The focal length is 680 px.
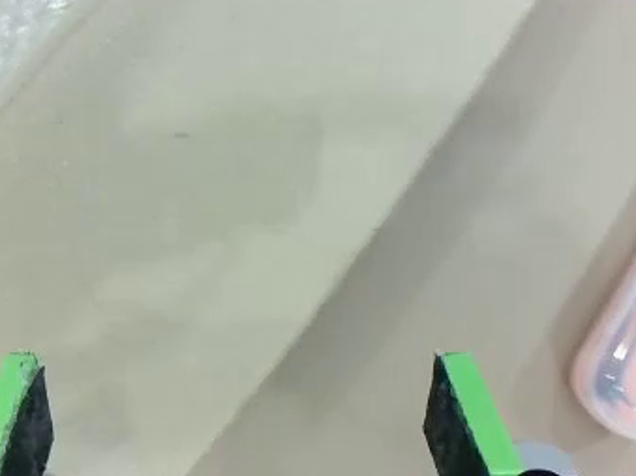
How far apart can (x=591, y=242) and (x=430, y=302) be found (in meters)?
0.09

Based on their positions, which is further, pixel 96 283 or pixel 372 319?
pixel 372 319

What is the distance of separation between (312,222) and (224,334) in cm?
4.6

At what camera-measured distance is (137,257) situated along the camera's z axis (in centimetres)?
18.2

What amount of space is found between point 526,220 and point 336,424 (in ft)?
0.41

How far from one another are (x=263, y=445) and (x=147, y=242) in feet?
0.38

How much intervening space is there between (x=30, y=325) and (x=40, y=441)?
0.05 metres

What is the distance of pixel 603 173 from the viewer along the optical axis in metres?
0.31

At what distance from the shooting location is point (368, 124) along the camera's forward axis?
223 mm

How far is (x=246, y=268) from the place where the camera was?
209 mm

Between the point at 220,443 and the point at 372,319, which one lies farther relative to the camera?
the point at 372,319

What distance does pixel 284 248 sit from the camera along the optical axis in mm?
216

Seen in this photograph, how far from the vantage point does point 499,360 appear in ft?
0.96

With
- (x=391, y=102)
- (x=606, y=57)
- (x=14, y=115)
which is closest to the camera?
(x=14, y=115)

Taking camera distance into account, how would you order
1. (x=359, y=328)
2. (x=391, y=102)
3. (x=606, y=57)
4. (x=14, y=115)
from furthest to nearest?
(x=606, y=57)
(x=359, y=328)
(x=391, y=102)
(x=14, y=115)

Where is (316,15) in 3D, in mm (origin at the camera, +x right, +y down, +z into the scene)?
(0, -66, 195)

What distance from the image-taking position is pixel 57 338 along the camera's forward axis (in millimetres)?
174

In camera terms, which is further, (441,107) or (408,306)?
(408,306)

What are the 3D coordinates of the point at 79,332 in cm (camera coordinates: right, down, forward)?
(-6.5, 2.7, 17.8)

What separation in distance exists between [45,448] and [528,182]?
240mm

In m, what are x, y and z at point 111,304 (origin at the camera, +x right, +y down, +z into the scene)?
(-0.057, 0.019, 0.182)

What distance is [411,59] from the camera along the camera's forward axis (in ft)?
0.74

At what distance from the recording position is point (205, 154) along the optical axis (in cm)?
18.6
